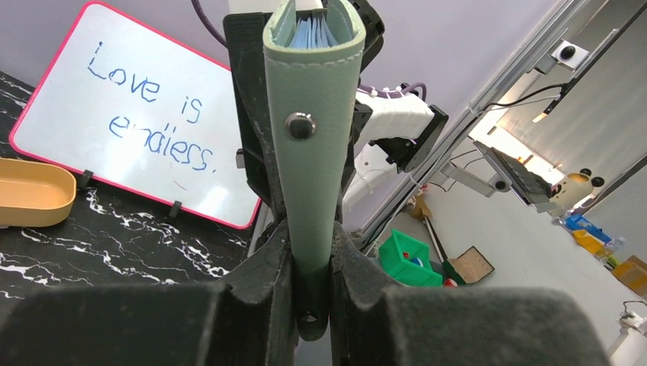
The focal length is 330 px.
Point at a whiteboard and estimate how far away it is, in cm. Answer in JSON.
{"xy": [129, 117], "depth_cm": 59.1}
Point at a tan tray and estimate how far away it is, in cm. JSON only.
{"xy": [37, 183], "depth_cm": 51.4}
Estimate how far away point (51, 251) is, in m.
0.45
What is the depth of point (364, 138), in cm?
42.0
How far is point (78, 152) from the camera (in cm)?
55.7
